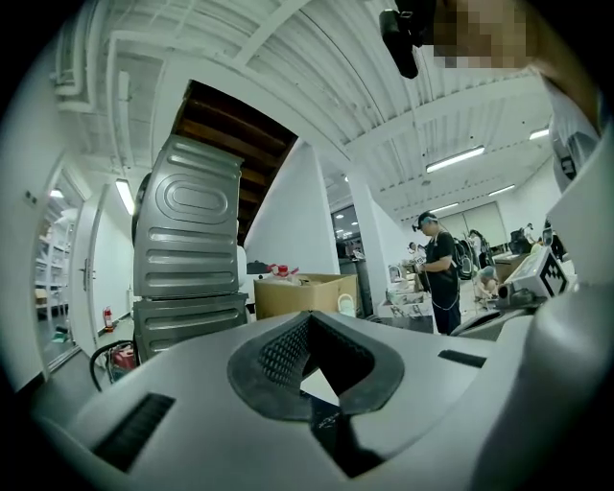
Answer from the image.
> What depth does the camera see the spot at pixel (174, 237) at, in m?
0.50
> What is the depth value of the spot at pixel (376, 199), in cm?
362
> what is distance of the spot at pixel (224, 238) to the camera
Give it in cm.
68
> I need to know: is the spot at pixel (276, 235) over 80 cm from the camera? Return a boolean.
true
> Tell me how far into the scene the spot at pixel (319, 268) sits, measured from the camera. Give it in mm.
1367
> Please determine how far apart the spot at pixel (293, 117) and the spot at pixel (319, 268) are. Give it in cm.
154
